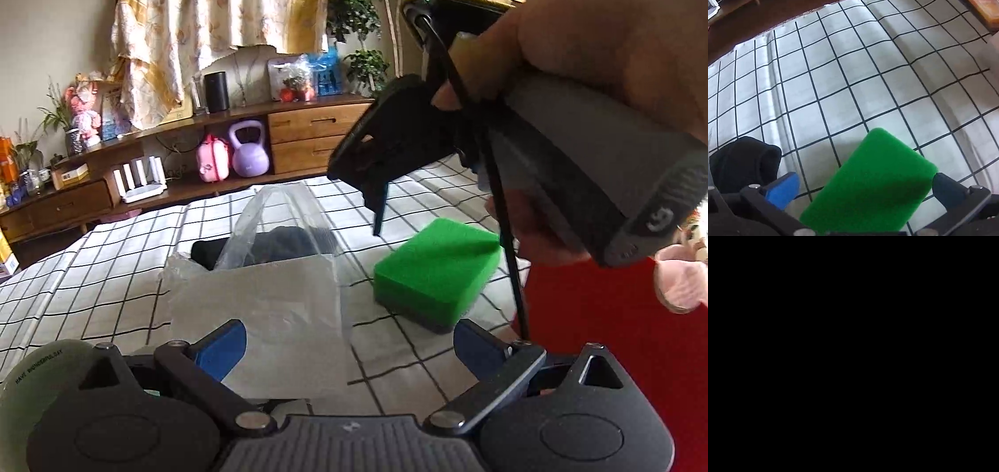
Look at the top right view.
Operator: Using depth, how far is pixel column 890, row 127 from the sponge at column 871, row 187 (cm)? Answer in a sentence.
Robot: Going straight from pixel column 890, row 127 to the sponge at column 871, row 187 covers 8.5 centimetres.
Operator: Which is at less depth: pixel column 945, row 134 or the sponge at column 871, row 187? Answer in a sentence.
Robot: Between the sponge at column 871, row 187 and pixel column 945, row 134, the nearer to the camera turns out to be the sponge at column 871, row 187.
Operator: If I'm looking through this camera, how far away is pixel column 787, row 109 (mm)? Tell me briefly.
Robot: Pixel column 787, row 109 sits 234 millimetres from the camera.
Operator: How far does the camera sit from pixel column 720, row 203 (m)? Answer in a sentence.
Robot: In this image, the depth of pixel column 720, row 203 is roughly 0.067 metres.
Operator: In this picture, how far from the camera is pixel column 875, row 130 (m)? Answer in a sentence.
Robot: Pixel column 875, row 130 appears at a camera distance of 0.170 metres.
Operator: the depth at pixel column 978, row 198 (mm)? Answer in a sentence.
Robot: From where the picture was taken, pixel column 978, row 198 is about 72 millimetres away.
